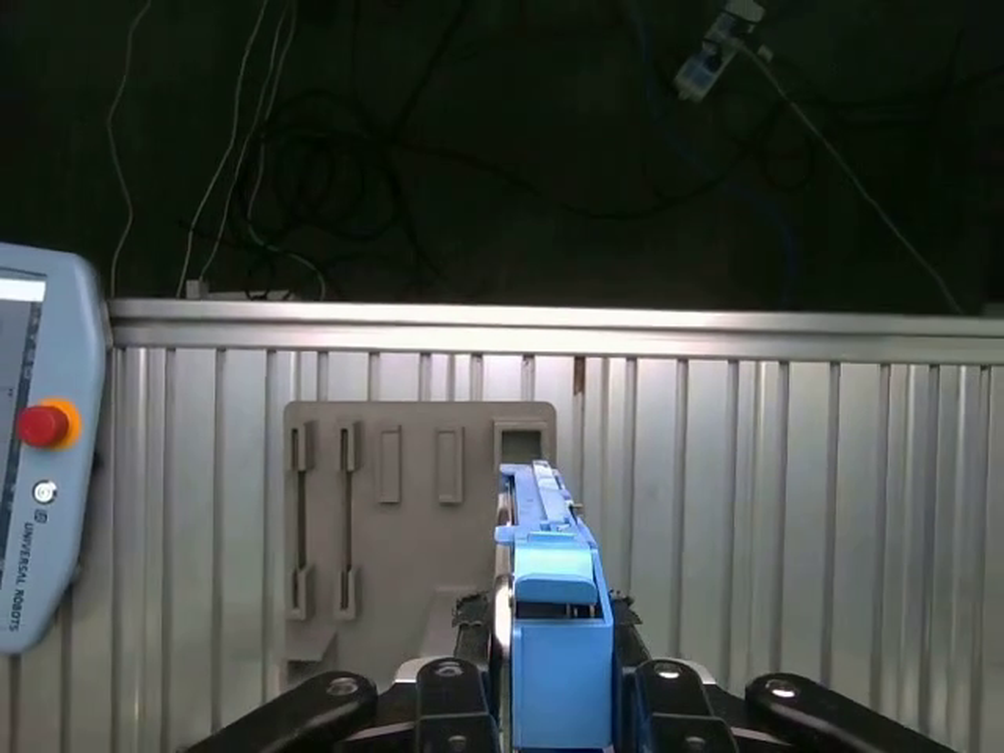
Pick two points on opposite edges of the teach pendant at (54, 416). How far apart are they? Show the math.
Actual span ≈ 26.3 cm
Edge pixels: (54, 251), (54, 612)
Span in pixels = 612 − 251 = 361 px
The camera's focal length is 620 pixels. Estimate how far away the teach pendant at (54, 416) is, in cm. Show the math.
Depth = focal length × actual span ÷ span in pixels = 620 × 26.3 ÷ 361 = 45.2 cm
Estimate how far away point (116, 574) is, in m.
0.482
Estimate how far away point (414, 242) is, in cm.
130.5
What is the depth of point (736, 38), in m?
1.272
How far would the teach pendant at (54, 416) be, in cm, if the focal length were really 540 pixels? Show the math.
Depth = focal length × actual span ÷ span in pixels = 540 × 26.3 ÷ 361 = 39.3 cm
